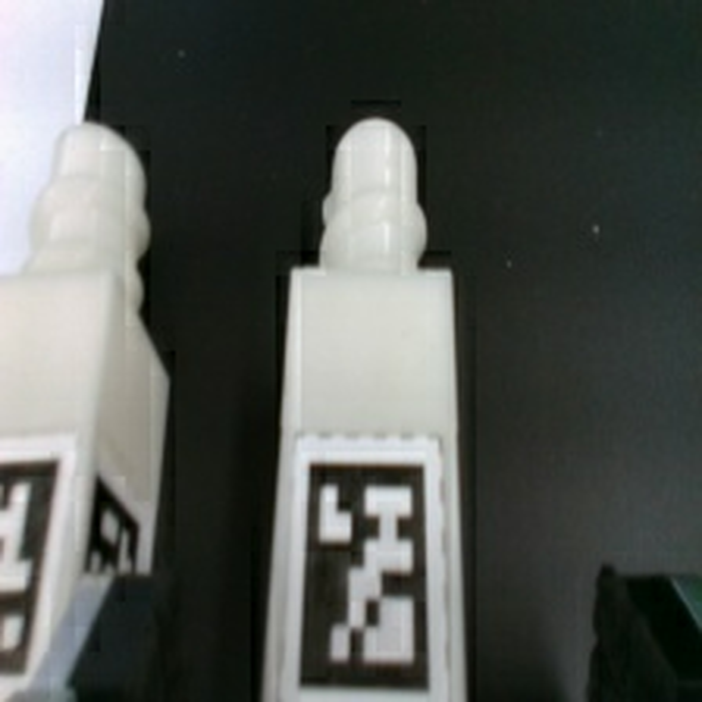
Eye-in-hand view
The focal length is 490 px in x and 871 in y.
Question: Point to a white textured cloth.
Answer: Not in this picture.

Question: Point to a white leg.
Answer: [377, 408]

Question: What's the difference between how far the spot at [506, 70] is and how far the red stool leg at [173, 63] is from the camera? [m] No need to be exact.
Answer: Not found.

